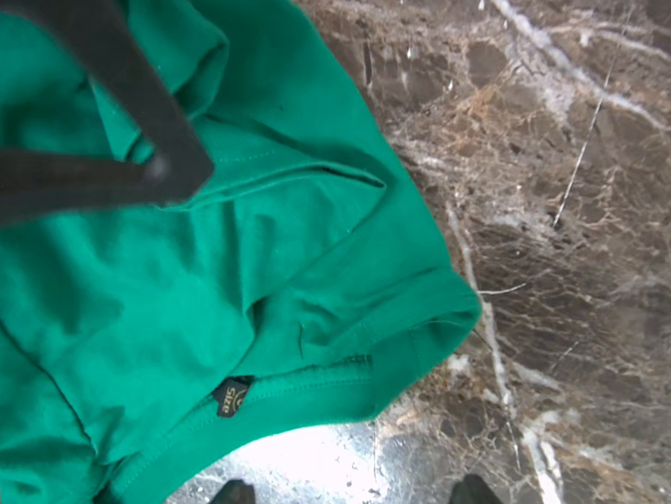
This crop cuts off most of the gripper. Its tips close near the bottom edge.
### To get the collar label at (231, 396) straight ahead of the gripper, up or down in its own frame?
You'd move down.

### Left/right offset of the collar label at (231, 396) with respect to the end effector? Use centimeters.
5.3 cm left or so.

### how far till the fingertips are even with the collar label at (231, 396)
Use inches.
Estimated 2.3 in.

